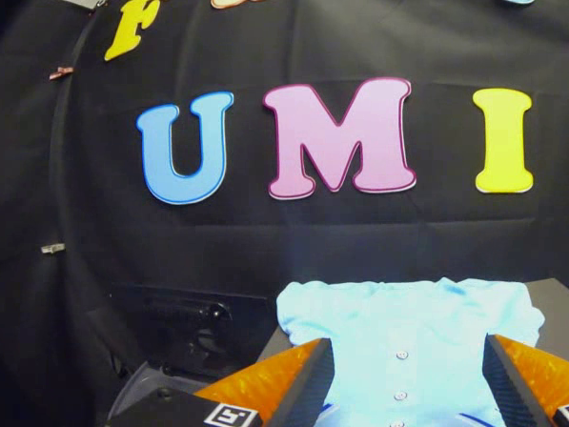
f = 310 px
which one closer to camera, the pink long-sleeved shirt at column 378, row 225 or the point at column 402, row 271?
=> I can't answer that: there isn't a pink long-sleeved shirt in the photo.
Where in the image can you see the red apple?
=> This image doesn't seem to have a red apple in it.
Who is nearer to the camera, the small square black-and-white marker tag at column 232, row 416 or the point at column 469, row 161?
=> the small square black-and-white marker tag at column 232, row 416
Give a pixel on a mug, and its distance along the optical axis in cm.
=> I don't see any mug in this image.
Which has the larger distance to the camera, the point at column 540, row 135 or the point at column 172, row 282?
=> the point at column 172, row 282
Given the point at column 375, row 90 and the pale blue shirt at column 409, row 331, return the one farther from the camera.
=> the point at column 375, row 90
